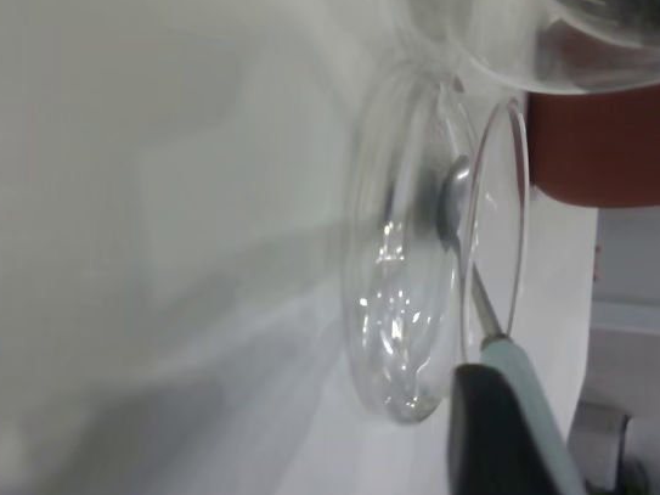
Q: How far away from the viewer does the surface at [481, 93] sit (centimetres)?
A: Around 25.7 centimetres.
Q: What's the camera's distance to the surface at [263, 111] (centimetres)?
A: 12.2 centimetres from the camera.
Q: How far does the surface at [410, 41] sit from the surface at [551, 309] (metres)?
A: My estimate is 0.368 metres.
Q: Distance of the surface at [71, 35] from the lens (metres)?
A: 0.082 metres from the camera.
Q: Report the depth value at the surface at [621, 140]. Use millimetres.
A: Somewhere near 333 millimetres.
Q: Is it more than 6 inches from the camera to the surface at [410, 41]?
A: Yes.
